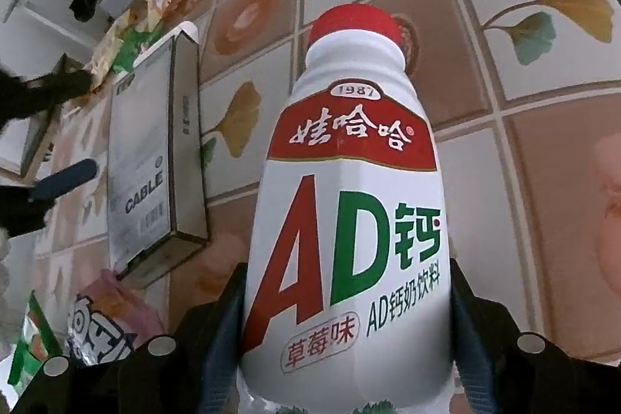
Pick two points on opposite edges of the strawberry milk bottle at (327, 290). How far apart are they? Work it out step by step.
Physical span ≈ 5.2 cm
Endpoints: (246, 289), (449, 293)
Span in pixels = √((449 − 246)² + (293 − 289)²) = 203 px
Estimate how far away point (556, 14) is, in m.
0.14
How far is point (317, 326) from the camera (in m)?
0.08
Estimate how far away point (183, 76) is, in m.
0.25
